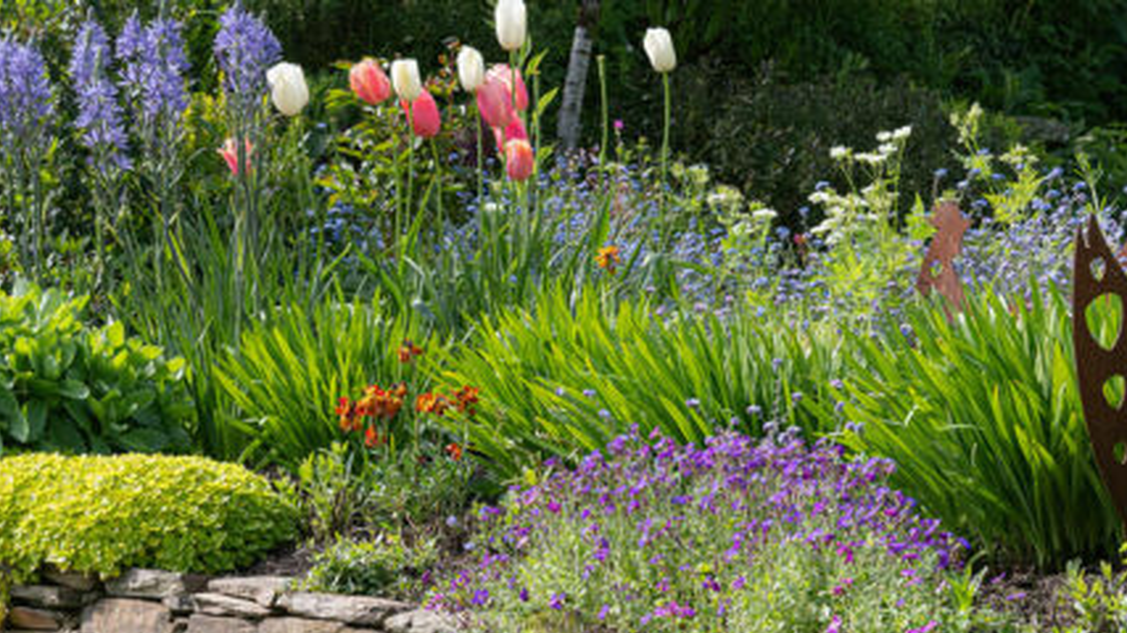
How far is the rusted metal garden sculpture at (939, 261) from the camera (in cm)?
496.1
